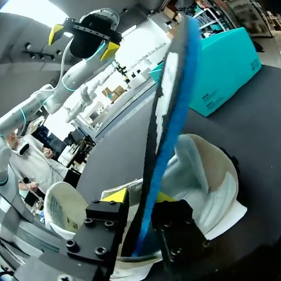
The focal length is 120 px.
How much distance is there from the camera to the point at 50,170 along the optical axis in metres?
0.933

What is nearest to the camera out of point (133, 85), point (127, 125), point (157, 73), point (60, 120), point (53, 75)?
point (157, 73)

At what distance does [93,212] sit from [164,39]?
16.869 feet

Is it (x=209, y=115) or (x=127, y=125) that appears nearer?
(x=209, y=115)

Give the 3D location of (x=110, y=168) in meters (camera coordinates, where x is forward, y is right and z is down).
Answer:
(0.439, -0.110, 0.105)

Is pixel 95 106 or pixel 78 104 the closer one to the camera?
pixel 78 104

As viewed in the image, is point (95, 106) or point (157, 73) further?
point (95, 106)

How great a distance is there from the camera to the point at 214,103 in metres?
0.242

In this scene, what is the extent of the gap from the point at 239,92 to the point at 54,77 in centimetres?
563.8

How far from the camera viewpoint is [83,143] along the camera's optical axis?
2.104m

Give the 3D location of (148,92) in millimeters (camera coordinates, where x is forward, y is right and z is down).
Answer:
(1090, 80, -453)

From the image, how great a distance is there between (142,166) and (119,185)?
8.6 centimetres

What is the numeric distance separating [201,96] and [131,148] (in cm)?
29.0

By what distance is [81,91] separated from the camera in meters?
1.247

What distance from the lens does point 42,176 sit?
2.828ft

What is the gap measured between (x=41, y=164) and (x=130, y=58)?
169.23 inches

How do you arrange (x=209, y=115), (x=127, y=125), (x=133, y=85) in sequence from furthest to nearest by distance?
1. (x=133, y=85)
2. (x=127, y=125)
3. (x=209, y=115)

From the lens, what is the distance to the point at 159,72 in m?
0.343

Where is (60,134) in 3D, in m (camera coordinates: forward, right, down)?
(4.881, -3.730, -0.314)

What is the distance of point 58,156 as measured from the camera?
7.343ft

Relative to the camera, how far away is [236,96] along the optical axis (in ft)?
0.724

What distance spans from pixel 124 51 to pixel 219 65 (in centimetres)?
462.6

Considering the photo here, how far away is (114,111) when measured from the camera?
150.8cm
